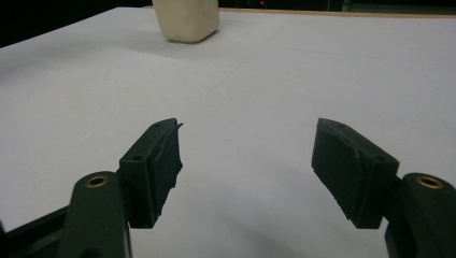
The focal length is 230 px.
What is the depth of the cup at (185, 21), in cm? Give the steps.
Real span ≈ 9.4 cm
Edges: (158, 21), (218, 21)
Span in the image = 218 - 158 = 60 px
Distance from the camera = focal length * real span / span in the image = 230 * 9.4 / 60 = 36.0 cm
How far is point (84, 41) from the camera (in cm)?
44.0
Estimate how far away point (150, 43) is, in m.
0.389
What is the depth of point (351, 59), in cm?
27.1
